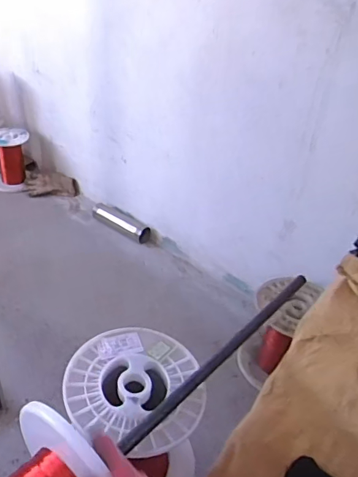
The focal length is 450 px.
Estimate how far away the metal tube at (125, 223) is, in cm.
168.7
